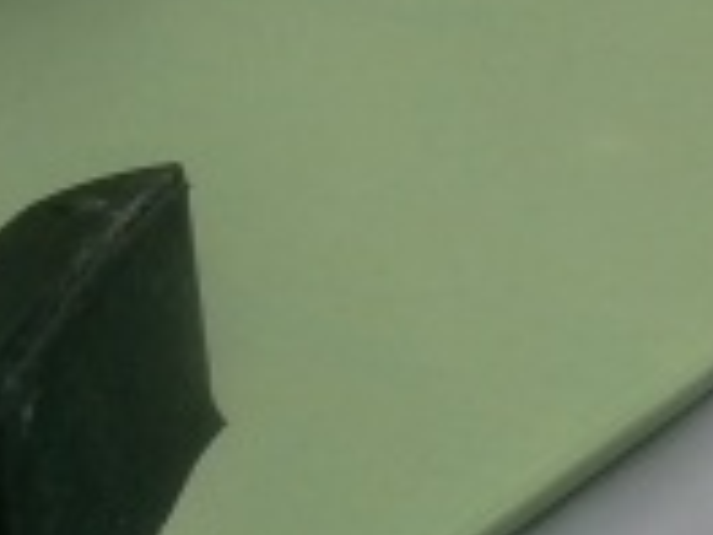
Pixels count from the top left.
Relative to the camera, the surface at (164, 13) sits at a depth of 326 mm.
A straight line from the surface at (402, 105) to the surface at (532, 343) would be 80 mm long.
By my estimate, the surface at (402, 105) is 278 mm from the camera.
The z-distance from the camera to the surface at (370, 208) is 258 mm.
The surface at (532, 343) has a depth from the camera of 222 mm.
